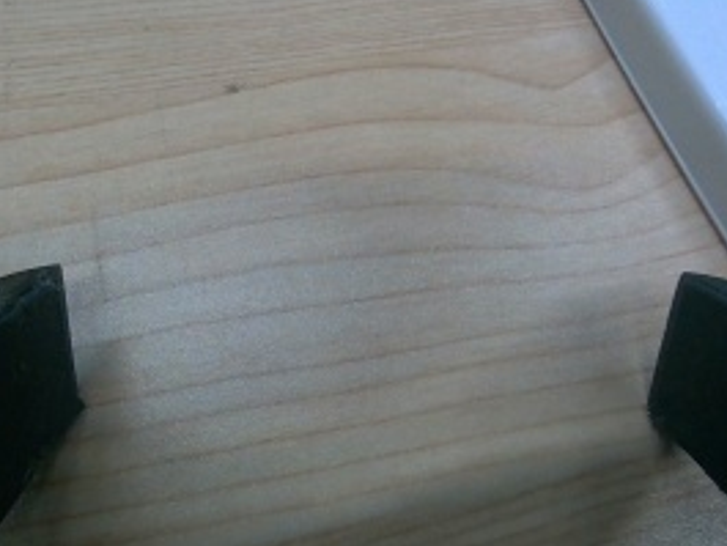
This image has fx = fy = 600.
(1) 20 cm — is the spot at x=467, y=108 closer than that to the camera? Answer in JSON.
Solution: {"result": true}
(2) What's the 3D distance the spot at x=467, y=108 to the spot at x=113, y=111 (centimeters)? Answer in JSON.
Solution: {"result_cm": 7.2}
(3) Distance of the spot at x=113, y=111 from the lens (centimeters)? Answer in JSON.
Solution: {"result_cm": 11.6}
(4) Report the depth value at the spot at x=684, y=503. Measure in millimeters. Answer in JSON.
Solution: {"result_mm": 95}
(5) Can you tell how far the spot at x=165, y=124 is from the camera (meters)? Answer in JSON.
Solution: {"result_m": 0.115}
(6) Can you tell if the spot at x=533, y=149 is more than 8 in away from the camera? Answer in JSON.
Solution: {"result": false}
